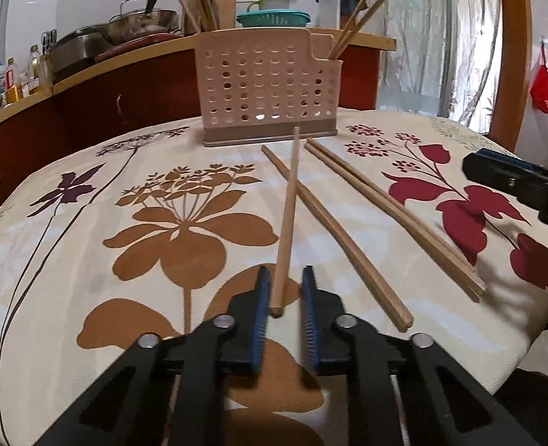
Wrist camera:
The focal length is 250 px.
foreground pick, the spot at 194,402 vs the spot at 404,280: spot at 194,402
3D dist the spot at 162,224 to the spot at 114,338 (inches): 3.8
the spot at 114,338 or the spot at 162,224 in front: spot at 114,338
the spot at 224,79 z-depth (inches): 9.8
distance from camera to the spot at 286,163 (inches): 9.9
